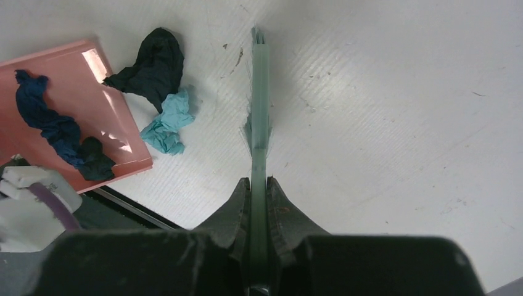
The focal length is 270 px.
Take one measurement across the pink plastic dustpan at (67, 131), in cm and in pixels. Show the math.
True size: about 15.7 cm
Opposite edges: (45, 51), (84, 191)
Size in pixels = sqrt((84 - 45)^2 + (191 - 51)^2) = 145 px
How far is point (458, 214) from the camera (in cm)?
32.5
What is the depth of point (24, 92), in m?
0.266
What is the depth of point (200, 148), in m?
0.302
